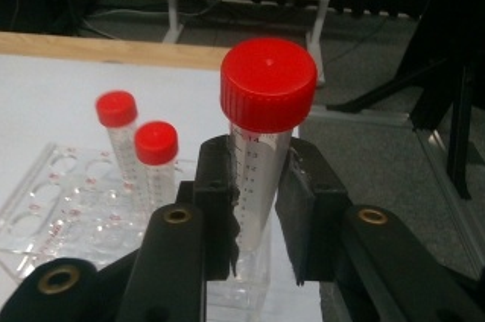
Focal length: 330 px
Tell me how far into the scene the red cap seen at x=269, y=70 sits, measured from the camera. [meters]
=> Roughly 0.057 meters.
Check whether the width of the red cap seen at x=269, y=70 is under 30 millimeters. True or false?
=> True.
